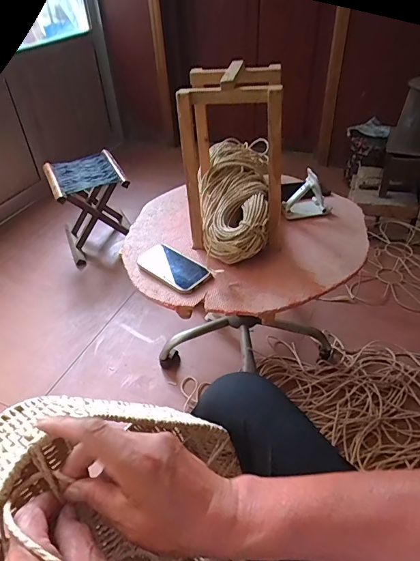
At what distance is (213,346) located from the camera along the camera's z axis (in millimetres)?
1118

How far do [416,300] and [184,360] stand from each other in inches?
29.87

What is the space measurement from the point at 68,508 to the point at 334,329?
3.480ft

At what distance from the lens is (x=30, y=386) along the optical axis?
1.08 meters

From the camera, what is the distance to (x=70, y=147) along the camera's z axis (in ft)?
6.78

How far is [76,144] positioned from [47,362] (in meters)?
1.35

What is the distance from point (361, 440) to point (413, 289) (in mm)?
587

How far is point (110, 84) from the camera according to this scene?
1.98 meters

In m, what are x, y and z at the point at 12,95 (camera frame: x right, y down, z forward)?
(-0.775, -0.727, 1.551)

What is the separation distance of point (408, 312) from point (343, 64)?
0.75 metres

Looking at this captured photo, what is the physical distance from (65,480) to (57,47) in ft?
6.38

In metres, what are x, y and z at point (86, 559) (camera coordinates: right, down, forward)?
(-0.089, 0.202, 0.286)

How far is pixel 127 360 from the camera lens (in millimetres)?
1137

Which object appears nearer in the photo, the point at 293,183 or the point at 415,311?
the point at 293,183

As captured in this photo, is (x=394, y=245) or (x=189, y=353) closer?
(x=189, y=353)

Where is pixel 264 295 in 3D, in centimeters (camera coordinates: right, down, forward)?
(10.3, 2.7, 74.1)

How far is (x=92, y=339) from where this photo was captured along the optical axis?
3.921ft

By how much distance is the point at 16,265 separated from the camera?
58.84 inches

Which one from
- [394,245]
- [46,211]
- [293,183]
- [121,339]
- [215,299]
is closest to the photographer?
[215,299]

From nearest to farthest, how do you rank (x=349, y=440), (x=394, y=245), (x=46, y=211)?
1. (x=349, y=440)
2. (x=394, y=245)
3. (x=46, y=211)

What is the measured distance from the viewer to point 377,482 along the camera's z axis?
33.4 cm

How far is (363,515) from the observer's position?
31.2cm

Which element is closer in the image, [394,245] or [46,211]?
[394,245]
